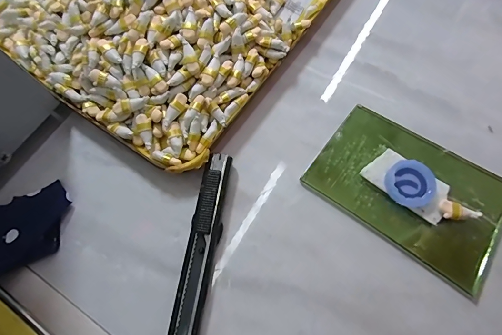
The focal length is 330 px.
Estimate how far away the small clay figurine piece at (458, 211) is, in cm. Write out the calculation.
Edge pixels: (439, 206), (481, 217)
True size ~ 2.4 cm
Size in pixels = sqrt((481 - 439)**2 + (217 - 206)**2) = 43 px
Depth = focal length * true size / size in pixels = 330 * 2.4 / 43 = 18.4 cm
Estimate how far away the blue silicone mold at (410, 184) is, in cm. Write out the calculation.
Edge pixels: (383, 184), (436, 184)
True size ~ 3.0 cm
Size in pixels = 436 - 383 = 53 px
Depth = focal length * true size / size in pixels = 330 * 3.0 / 53 = 18.7 cm
